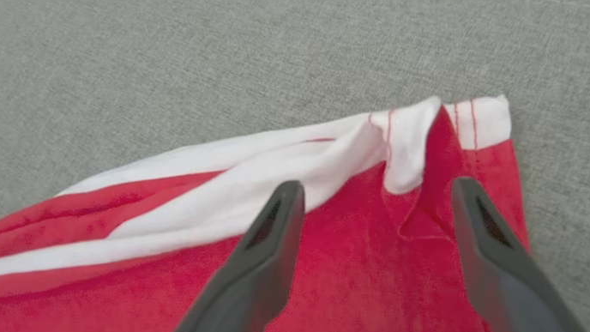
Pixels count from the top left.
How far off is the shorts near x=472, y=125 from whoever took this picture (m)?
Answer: The shorts near x=472, y=125 appears at a camera distance of 0.149 meters.
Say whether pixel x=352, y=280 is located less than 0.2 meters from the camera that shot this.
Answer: yes
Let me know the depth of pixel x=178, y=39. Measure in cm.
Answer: The depth of pixel x=178, y=39 is 23.8 centimeters.
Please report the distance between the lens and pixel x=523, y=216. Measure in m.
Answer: Pixel x=523, y=216 is at a depth of 0.129 meters.
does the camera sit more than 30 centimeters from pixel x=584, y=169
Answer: no
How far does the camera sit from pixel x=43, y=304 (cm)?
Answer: In camera coordinates, pixel x=43, y=304 has a depth of 20.5 centimeters.
